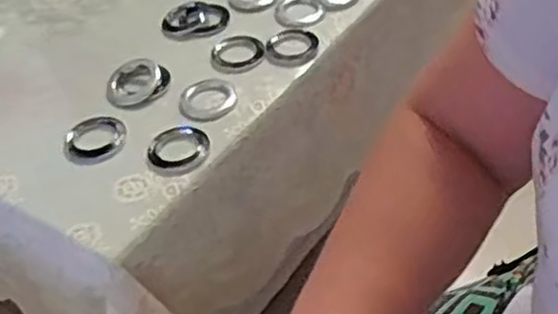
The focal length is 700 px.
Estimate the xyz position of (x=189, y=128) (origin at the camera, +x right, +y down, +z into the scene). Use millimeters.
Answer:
(-95, -30, 770)

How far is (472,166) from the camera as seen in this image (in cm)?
39.2

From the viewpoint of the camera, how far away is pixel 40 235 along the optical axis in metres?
0.720

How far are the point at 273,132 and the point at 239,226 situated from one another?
11.8cm

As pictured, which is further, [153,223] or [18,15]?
[18,15]

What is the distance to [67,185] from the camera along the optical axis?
2.421 ft

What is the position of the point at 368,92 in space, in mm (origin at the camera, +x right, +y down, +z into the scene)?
(125, -90, 971)

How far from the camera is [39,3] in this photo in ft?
3.312

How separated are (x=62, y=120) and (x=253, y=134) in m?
0.244

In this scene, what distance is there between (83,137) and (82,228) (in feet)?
0.402

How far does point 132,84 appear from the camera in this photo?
32.88 inches

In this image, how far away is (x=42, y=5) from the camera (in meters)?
1.004

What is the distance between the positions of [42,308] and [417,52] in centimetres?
62.7

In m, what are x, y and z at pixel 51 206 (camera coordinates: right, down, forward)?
(-0.221, 0.049, 0.717)

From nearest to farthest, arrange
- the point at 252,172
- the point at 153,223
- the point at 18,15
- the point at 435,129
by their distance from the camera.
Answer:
1. the point at 435,129
2. the point at 153,223
3. the point at 252,172
4. the point at 18,15

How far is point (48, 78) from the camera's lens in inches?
35.13

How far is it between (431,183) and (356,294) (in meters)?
0.079

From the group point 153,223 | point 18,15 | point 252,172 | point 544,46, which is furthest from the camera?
point 18,15

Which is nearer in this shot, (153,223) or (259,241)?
(153,223)

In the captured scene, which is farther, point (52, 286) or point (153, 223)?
point (52, 286)

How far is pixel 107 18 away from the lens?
0.981 metres

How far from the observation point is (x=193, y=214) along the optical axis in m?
0.732

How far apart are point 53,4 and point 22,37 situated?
77mm
